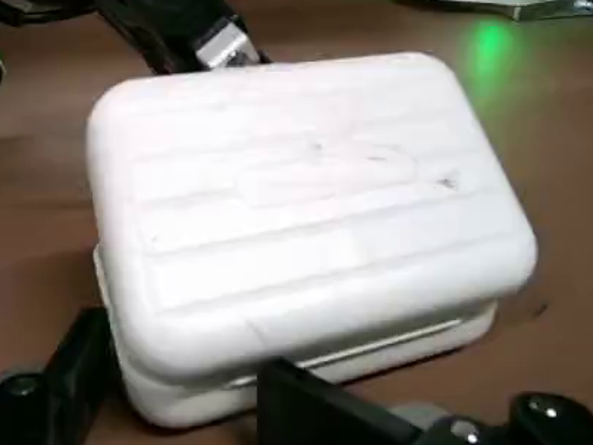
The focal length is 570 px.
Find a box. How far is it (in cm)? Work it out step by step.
Location: (320, 216)
Opposite edges: (267, 66), (347, 379)
Size in pixels = sqrt((347 - 267)^2 + (379 - 66)^2) = 323 px
Real size ≈ 8.6 cm
Distance from the camera = focal length * real size / size in pixels = 570 * 8.6 / 323 = 15.2 cm
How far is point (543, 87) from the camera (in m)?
0.391
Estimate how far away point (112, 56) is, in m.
0.463
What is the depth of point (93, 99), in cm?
36.8
